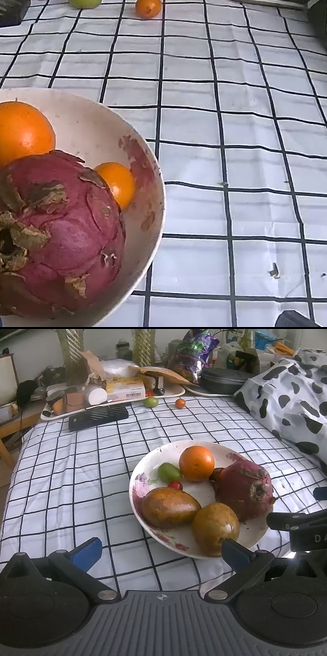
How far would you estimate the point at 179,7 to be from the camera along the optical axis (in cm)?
45.7

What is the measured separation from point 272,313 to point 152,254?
3.06 inches

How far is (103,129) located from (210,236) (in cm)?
9.8

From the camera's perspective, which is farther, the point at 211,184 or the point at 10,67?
the point at 10,67

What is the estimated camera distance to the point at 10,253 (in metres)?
0.15

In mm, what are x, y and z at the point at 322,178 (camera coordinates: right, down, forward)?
(115, 9, 285)

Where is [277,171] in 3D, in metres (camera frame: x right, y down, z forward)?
(0.080, 0.005, 0.286)

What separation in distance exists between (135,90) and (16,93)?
0.334 ft

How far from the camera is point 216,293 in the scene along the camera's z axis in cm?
21.9

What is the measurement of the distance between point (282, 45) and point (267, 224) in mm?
237

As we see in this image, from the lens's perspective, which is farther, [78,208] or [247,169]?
[247,169]

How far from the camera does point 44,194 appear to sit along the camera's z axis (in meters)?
0.16

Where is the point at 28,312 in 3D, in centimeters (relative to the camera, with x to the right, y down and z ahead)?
(-5.9, 6.4, 16.6)

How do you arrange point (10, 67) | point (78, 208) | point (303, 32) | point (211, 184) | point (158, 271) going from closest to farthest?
point (78, 208) → point (158, 271) → point (211, 184) → point (10, 67) → point (303, 32)

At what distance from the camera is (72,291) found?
16.1cm

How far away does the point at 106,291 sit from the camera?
0.19 m

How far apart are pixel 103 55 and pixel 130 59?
27 mm

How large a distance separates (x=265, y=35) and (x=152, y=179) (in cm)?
26.9

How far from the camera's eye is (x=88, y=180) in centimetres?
17.7

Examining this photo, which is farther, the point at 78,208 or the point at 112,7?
the point at 112,7

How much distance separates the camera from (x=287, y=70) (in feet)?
1.25

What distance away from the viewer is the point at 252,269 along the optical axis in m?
0.23

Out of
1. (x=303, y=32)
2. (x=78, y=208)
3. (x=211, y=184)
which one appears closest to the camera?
(x=78, y=208)
